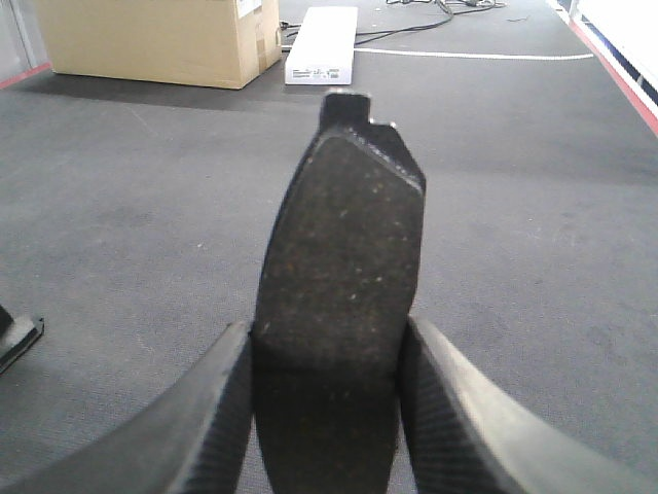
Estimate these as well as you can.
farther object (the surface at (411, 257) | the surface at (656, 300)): The surface at (656, 300)
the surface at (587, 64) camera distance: 1.136 metres
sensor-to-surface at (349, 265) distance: 0.116 metres
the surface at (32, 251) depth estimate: 0.584 metres
